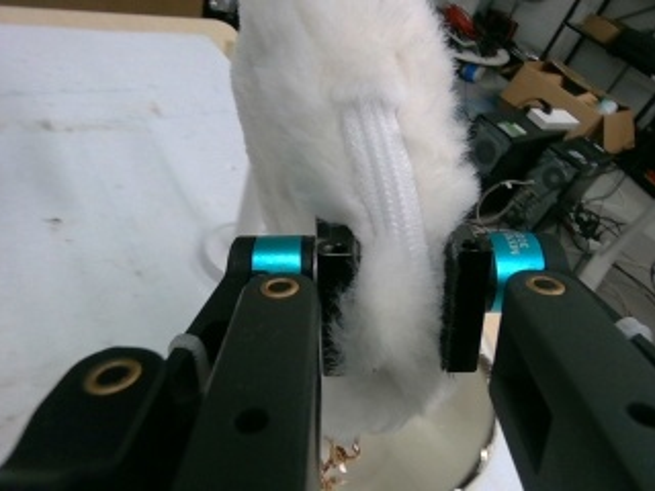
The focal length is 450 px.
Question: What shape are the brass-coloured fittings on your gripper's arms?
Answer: They are round, like small rings.

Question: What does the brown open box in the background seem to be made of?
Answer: Cardboard

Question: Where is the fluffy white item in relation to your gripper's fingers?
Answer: Between the two fingers

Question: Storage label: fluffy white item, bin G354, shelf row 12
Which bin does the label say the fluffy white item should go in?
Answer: The label says it should go in bin G354.

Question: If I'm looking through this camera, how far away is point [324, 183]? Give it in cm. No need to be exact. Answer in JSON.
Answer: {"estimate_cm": 10}

